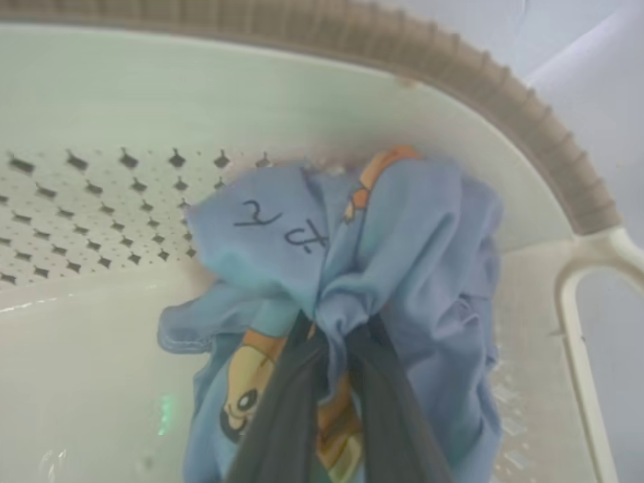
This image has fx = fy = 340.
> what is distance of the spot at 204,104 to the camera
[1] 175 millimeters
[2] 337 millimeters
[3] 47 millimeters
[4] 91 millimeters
4
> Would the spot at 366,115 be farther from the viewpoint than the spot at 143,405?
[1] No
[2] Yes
1
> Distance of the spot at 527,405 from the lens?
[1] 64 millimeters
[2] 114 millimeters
2
